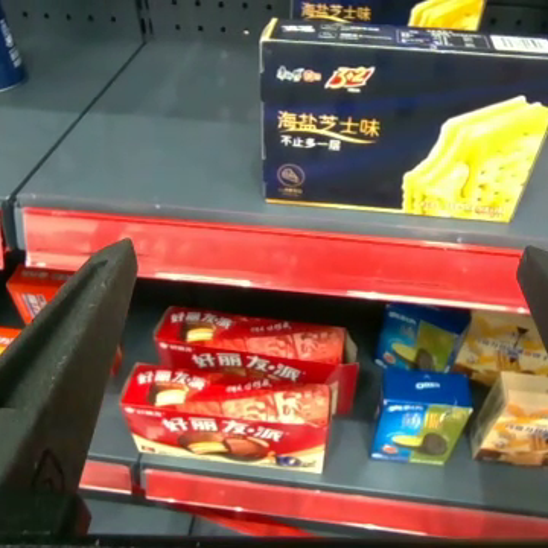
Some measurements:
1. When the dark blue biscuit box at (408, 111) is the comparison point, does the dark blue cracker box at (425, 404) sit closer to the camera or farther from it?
Farther.
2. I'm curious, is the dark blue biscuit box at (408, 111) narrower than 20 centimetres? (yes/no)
Yes.
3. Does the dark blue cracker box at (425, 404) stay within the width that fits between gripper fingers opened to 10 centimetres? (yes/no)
Yes.
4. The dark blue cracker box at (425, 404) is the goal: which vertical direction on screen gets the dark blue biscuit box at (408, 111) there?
Down.
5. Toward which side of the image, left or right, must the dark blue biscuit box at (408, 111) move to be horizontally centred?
Left.
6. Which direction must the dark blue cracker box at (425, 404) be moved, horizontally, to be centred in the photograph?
Left.
